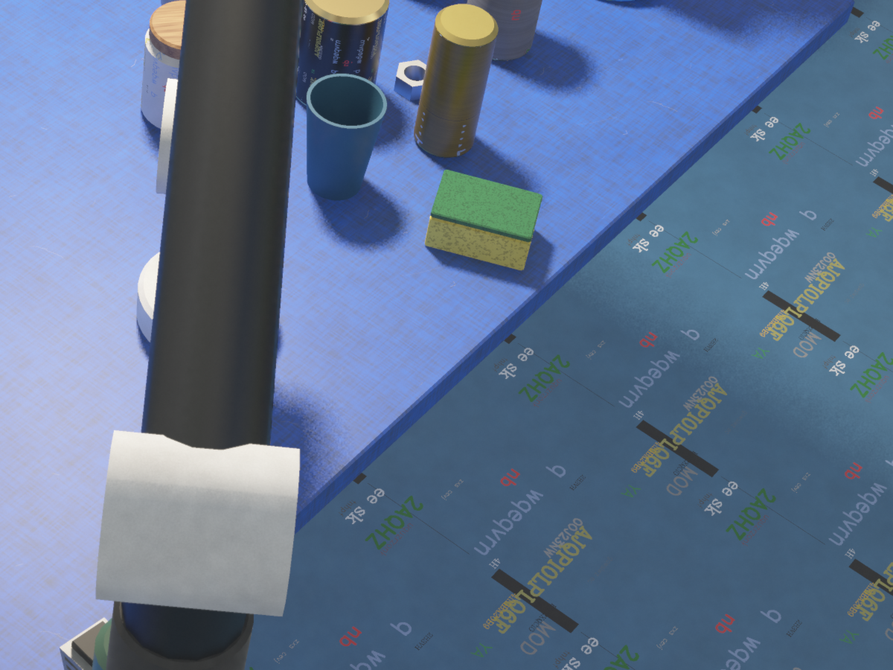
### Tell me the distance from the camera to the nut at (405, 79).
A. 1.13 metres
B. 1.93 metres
B

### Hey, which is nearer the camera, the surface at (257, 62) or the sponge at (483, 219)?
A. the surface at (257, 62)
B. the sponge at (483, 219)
A

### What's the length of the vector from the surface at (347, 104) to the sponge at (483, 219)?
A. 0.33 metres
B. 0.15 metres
B

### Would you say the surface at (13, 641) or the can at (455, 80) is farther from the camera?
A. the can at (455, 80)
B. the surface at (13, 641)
A

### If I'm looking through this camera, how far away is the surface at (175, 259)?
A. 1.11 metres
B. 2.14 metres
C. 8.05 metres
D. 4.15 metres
A

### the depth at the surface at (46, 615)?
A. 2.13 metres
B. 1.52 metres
B

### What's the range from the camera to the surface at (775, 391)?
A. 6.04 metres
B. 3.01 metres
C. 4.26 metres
B

